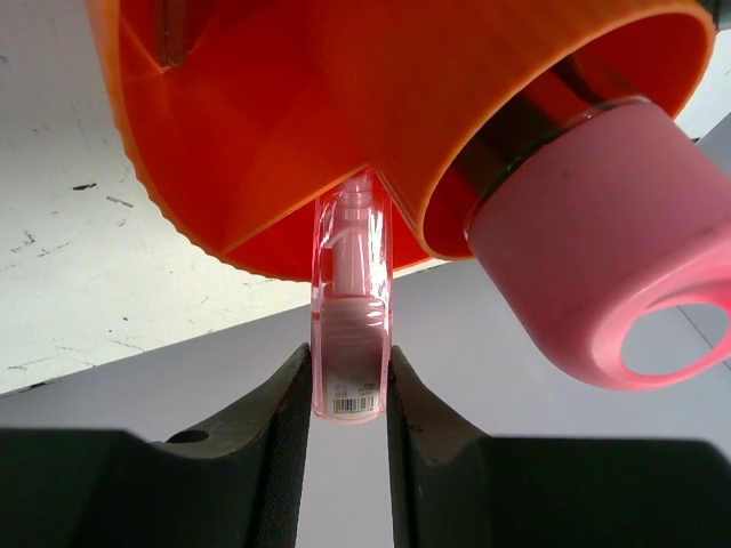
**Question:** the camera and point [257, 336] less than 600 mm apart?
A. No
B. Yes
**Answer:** B

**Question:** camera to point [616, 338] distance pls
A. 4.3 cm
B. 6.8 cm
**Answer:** B

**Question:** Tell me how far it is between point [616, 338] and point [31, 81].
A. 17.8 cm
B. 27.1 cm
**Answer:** A

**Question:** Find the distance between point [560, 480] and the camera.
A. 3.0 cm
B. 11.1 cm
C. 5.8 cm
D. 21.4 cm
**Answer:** A

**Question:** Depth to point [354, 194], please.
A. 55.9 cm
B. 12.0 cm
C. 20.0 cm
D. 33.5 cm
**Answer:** B

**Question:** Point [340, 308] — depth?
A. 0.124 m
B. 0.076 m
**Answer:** A

